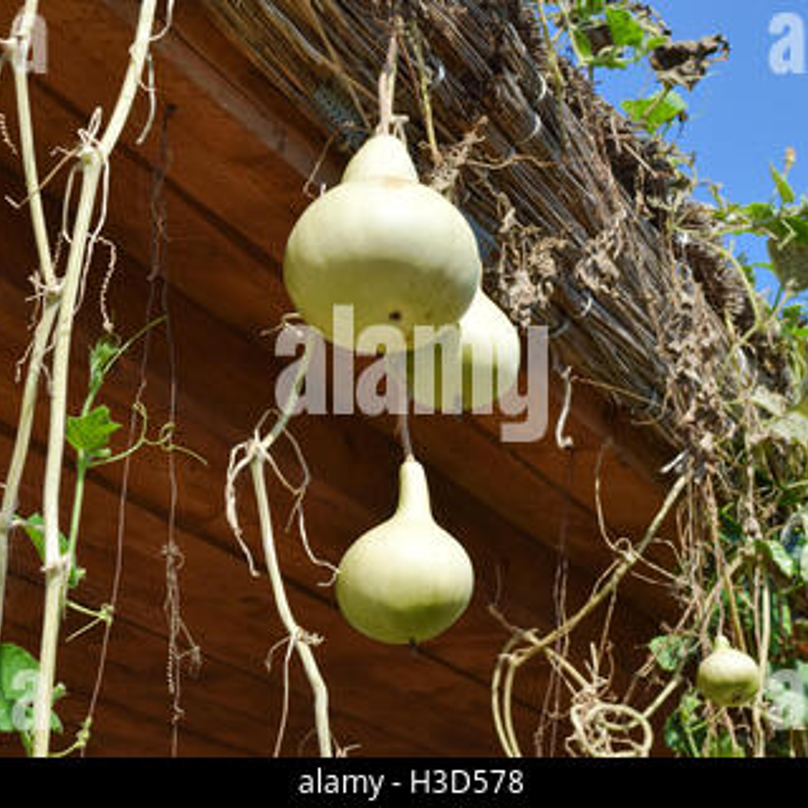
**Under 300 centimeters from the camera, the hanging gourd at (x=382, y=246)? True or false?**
True.

